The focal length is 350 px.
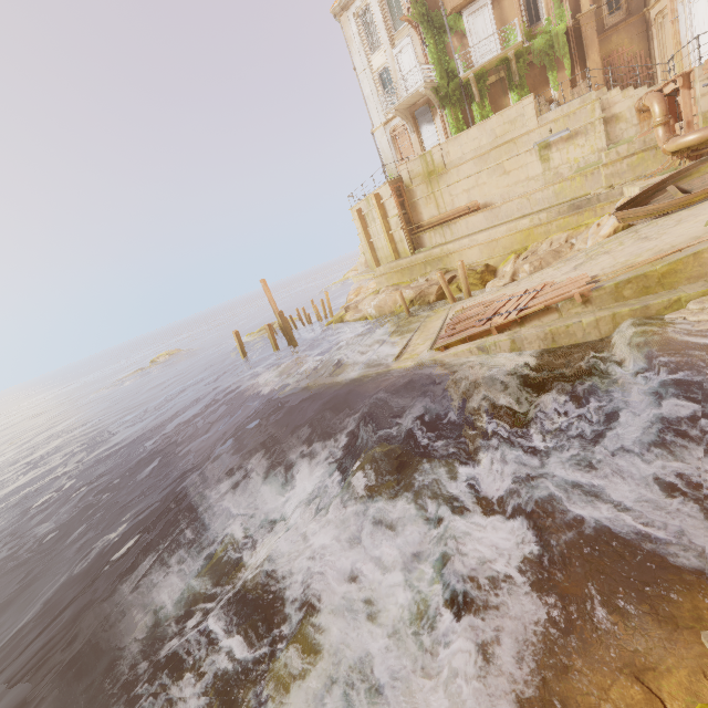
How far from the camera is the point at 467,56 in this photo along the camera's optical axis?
2297 centimetres

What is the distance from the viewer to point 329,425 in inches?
526

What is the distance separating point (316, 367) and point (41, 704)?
13804 millimetres

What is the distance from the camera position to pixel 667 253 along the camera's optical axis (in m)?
9.99

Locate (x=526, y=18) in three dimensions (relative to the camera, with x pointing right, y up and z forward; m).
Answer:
(10.33, 20.15, 21.25)

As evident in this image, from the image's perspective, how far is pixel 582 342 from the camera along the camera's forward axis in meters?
10.4

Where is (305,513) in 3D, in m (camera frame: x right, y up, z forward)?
(-1.15, -3.81, 8.45)

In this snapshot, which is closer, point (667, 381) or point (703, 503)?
point (703, 503)

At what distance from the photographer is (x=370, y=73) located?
2667 centimetres

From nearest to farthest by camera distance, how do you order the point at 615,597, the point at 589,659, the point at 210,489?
the point at 589,659, the point at 615,597, the point at 210,489

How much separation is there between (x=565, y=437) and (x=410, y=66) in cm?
2766

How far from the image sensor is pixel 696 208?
1219cm

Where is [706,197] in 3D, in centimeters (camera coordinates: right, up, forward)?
(1225, 544, 1230)

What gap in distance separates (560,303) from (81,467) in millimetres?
25108

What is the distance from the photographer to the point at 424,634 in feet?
15.1

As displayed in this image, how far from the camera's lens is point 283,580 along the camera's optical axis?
260 inches

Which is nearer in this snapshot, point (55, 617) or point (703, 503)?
point (703, 503)

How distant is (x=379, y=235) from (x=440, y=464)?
2268 cm

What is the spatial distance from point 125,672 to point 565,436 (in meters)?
9.92

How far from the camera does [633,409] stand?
7703mm

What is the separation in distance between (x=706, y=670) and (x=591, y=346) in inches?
337

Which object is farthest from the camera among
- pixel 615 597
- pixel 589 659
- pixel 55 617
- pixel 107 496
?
pixel 107 496
